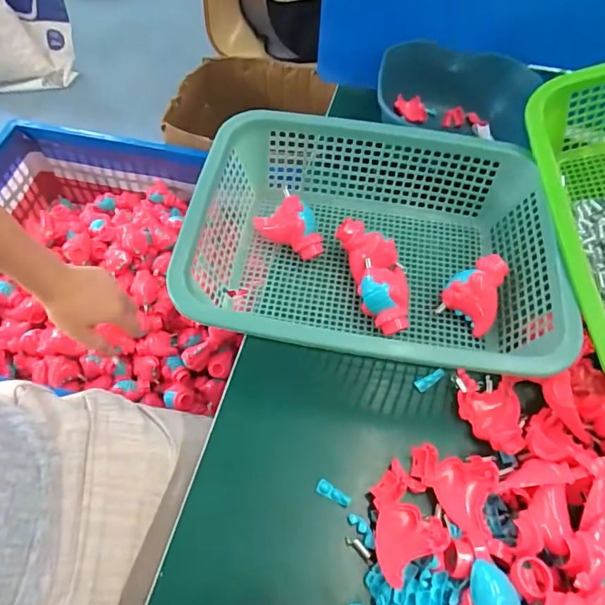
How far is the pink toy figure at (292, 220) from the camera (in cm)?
49.2
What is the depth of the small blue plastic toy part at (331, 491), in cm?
37.5
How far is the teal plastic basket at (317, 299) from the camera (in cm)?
45.7
